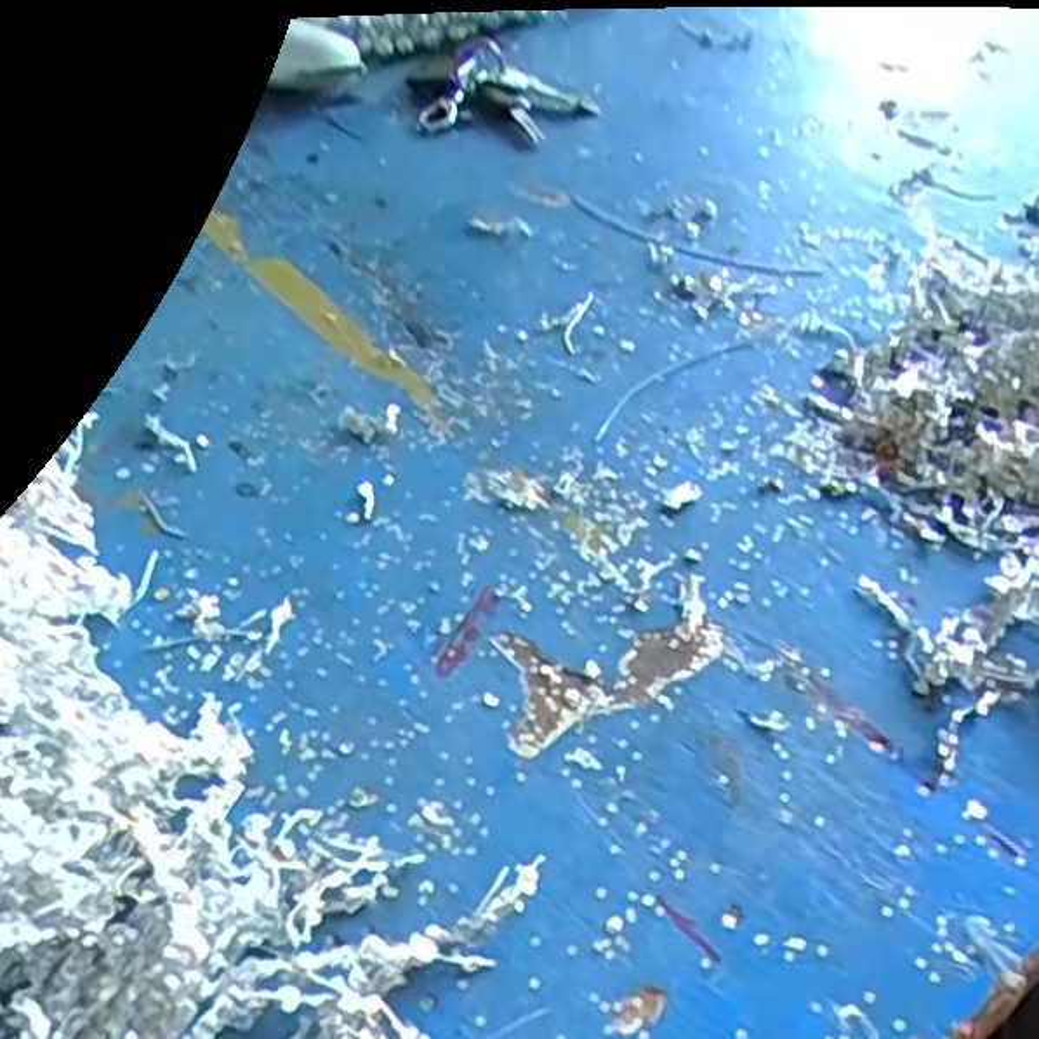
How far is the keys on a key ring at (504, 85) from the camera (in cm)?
65.1
